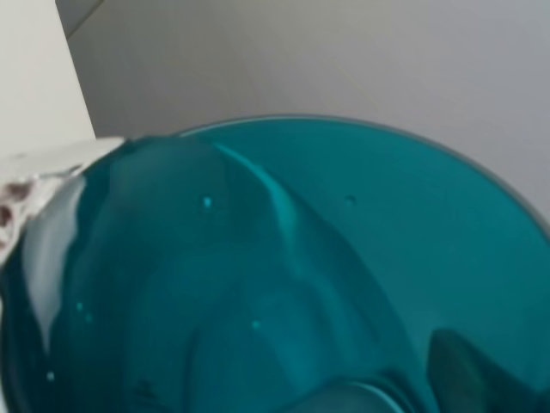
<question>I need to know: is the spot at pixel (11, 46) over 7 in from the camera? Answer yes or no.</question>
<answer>Yes.</answer>
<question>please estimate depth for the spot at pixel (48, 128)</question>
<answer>Close to 9.5 in.</answer>
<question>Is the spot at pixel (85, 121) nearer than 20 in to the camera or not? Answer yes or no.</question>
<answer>Yes.</answer>
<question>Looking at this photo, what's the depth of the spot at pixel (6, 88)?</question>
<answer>9.2 in or so.</answer>
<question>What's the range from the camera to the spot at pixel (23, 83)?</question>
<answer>The depth is 9.5 in.</answer>
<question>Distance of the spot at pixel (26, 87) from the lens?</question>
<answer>The depth is 9.5 in.</answer>
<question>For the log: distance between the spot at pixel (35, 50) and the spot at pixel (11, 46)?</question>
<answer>Best guess: 0.5 in.</answer>
